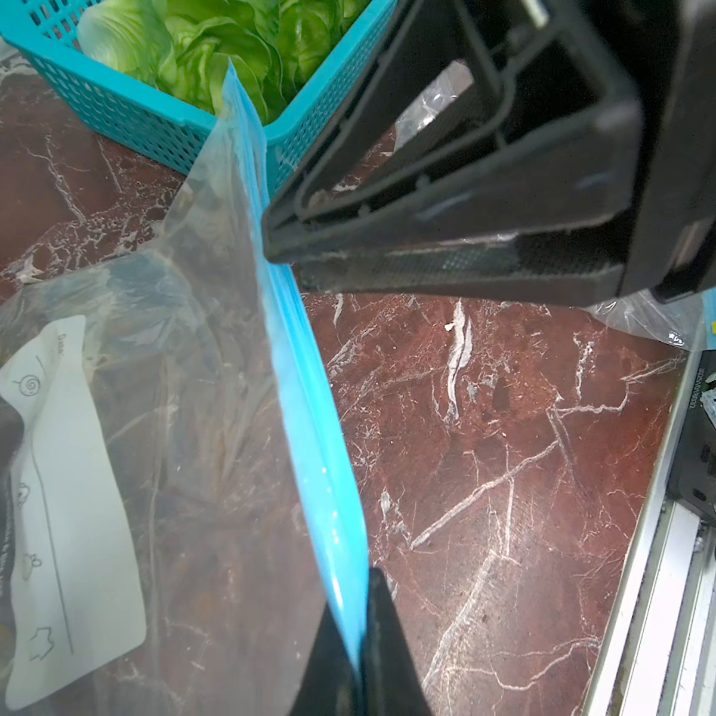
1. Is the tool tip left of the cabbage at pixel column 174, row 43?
Nope
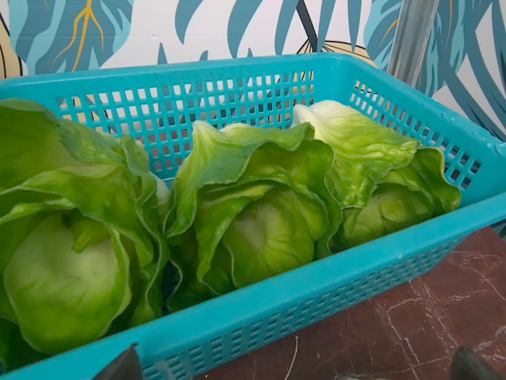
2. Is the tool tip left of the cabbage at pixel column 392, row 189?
Yep
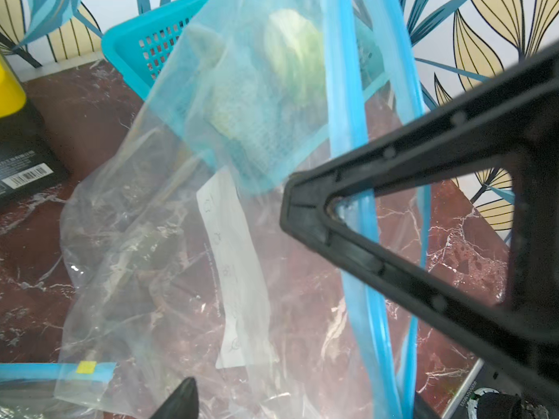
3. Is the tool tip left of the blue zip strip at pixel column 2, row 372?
Nope
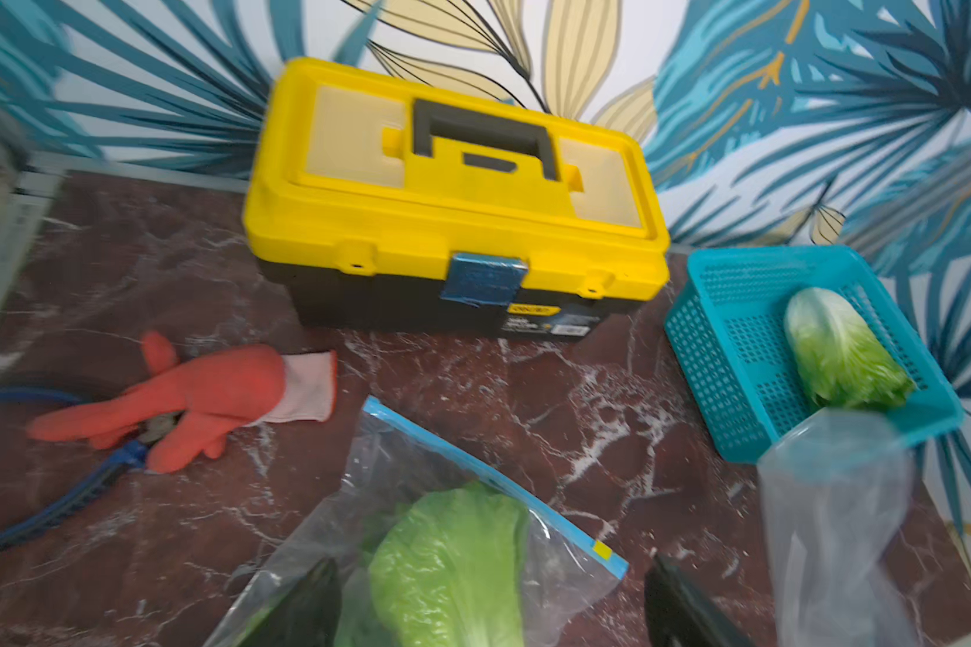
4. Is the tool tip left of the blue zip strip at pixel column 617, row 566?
Yep
